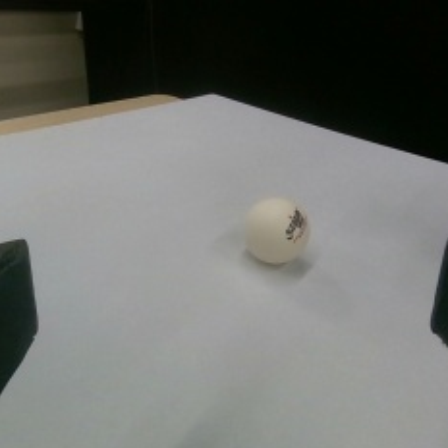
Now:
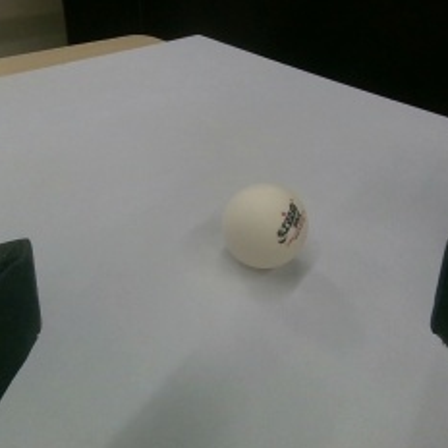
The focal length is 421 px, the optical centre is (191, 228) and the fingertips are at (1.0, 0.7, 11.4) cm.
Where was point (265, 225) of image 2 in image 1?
[276, 225]
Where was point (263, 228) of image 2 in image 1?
[274, 228]
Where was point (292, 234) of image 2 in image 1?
[297, 233]
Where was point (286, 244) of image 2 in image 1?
[293, 240]
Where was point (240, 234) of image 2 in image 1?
[256, 234]
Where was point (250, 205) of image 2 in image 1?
[263, 211]
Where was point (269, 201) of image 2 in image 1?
[278, 207]
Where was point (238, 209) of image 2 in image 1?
[253, 215]
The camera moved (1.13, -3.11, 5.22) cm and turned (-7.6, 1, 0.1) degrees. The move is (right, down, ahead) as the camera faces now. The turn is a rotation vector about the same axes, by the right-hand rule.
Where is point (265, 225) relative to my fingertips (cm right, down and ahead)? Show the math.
In image 1: (276, 225)
Lens distortion: small
Without the rotation = (276, 225) rotated by (7.6, -1, -0.1) degrees = (269, 169)
Disparity in y = 169 − 225 = -56 px
Pixels from centre = 169 − 228 = -59 px
Depth = (focal length × move down − pixels from centre × move ahead) ÷ disparity = (421 × (-3.11) − (-59) × 5.22) ÷ (-56) = (-1309.31 − (-307.98)) ÷ (-56) = -1001.33 ÷ (-56) = 17.9 cm
Right of the camera = (x − centre x) × depth ÷ focal length = (265 − 191) × 17.9 ÷ 421 = 3.1 cm
Down from the camera = (y − centre y) × depth ÷ focal length = (225 − 228) × 17.9 ÷ 421 = -0.1 cm
From the fingertips = (right, down, depth) − fingertips = (3.1, -0.1, 17.9) − (1.0, 0.7, 11.4) = (2.1, -0.8, 6.5) cm
If I closed now, would that point be between the fingertips? no
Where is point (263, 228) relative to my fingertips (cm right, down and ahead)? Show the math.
In image 1: (274, 228)
Lens distortion: small
Without the rotation = (274, 228) rotated by (7.6, -1, -0.1) degrees = (267, 172)
Disparity in y = 172 − 228 = -56 px
Pixels from centre = 172 − 228 = -56 px
Depth = (focal length × move down − pixels from centre × move ahead) ÷ disparity = (421 × (-3.11) − (-56) × 5.22) ÷ (-56) = (-1309.31 − (-292.32)) ÷ (-56) = -1016.99 ÷ (-56) = 18.2 cm
Right of the camera = (x − centre x) × depth ÷ focal length = (263 − 191) × 18.2 ÷ 421 = 3.1 cm
Down from the camera = (y − centre y) × depth ÷ focal length = (228 − 228) × 18.2 ÷ 421 = 0.0 cm
From the fingertips = (right, down, depth) − fingertips = (3.1, 0.0, 18.2) − (1.0, 0.7, 11.4) = (2.1, -0.7, 6.8) cm
If I closed now, would that point be between the fingertips? no
